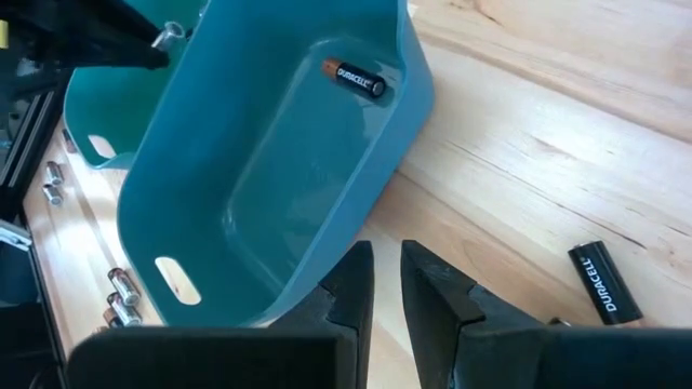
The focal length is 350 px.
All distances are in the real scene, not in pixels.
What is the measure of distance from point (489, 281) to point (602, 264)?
49mm

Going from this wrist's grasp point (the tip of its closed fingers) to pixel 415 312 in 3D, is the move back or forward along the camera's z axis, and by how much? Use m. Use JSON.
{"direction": "back", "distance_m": 0.024}

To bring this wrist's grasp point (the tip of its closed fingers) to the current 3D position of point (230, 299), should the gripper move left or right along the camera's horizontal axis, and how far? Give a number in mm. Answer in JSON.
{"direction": "left", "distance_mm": 85}

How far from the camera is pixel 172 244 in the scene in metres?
0.240

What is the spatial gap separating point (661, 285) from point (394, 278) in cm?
11.9

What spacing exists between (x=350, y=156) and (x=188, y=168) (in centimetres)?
12.1

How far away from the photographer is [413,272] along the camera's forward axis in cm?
8.5

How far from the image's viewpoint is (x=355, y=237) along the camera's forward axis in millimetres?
218

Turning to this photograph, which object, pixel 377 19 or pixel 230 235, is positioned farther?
pixel 230 235

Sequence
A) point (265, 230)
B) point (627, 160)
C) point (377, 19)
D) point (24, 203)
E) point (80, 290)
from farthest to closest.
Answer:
point (24, 203) → point (80, 290) → point (265, 230) → point (377, 19) → point (627, 160)

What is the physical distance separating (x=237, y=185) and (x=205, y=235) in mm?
46

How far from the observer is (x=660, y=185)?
0.145 meters

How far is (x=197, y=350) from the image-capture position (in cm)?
3.4

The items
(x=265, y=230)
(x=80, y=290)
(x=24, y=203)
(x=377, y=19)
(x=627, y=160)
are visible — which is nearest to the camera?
(x=627, y=160)

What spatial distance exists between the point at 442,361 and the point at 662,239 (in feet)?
0.432

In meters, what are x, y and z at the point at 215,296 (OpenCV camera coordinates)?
(-0.084, 0.060, 0.215)

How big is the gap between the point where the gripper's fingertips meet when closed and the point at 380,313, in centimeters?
10.7

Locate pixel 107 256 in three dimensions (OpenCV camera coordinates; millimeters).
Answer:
(-282, 67, 401)

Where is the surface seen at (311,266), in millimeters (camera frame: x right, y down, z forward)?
(-21, 36, 186)

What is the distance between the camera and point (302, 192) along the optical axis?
0.818 feet

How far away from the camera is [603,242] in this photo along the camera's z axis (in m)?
0.152

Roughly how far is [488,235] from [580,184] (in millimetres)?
47

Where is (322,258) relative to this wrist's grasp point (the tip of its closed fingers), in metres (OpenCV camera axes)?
(-0.026, 0.014, 0.082)

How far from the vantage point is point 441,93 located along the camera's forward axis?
0.207 metres

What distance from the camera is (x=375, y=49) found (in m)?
0.231

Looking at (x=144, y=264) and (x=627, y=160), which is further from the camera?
(x=144, y=264)

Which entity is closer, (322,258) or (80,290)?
(322,258)
